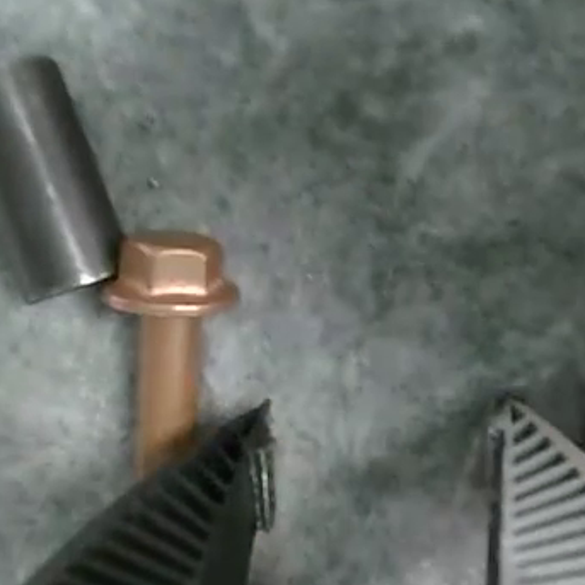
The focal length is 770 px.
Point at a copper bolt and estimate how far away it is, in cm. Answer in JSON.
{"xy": [171, 282], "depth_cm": 11.0}
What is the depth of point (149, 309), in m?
0.111
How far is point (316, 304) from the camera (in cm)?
11.9
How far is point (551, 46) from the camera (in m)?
0.106
